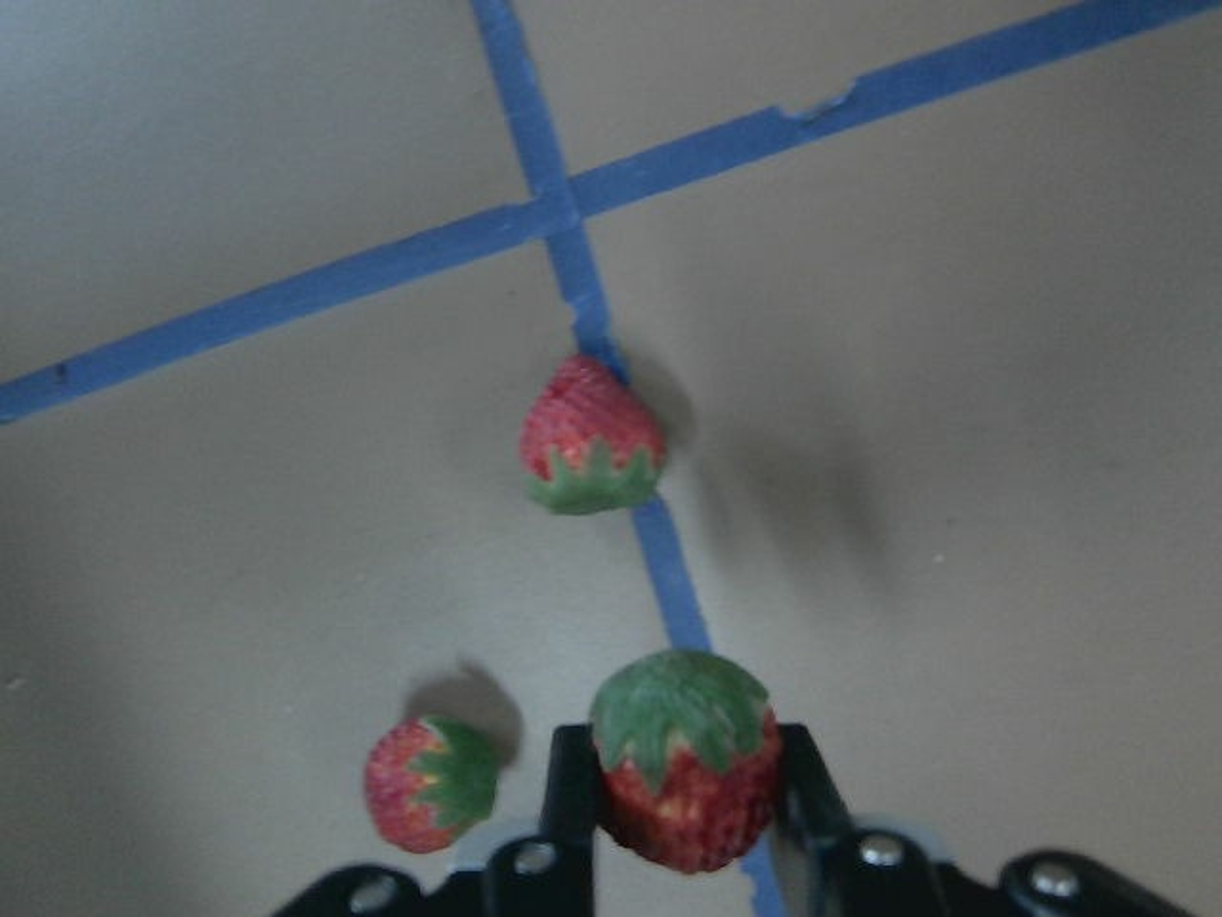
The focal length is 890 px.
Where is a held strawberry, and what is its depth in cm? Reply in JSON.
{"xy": [684, 761], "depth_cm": 13.5}
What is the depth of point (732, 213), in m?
0.199
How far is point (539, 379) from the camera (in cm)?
21.1
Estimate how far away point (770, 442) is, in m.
0.205
